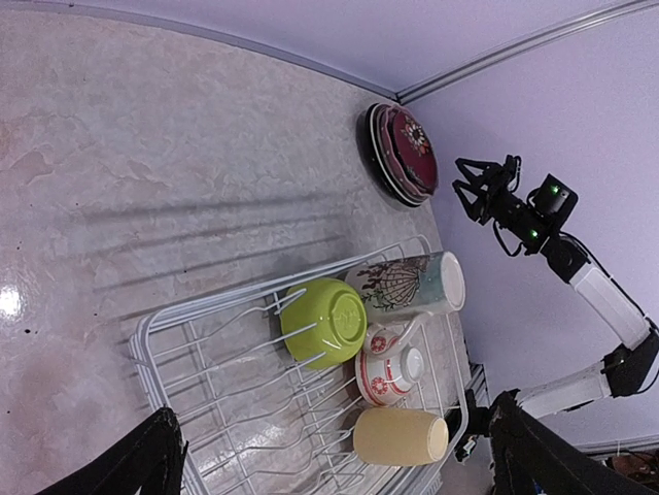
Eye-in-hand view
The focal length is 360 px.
**Question:** How far away does the point at x=243, y=420 sit from the point where this was shot (meters)?
**Answer:** 0.347

**Question:** Depth of the point at x=158, y=127 from the viewer (meters)?
**Answer:** 0.348

**Question:** Under 0.2 metres from the camera, the point at x=131, y=182? True or false?
**Answer:** False.

**Question:** How far is the point at x=97, y=173 from me, looking through this camera (meters)?
**Answer:** 0.289

**Question:** From where this photo was taken, how far away is the point at x=401, y=168 (meters)?
**Answer:** 0.619

**Question:** How far is the point at x=459, y=392 from where the picture was taken (meters)?
**Answer:** 0.734

**Question:** What's the depth of the point at x=310, y=143 in this frame (meters)?
**Answer:** 0.539

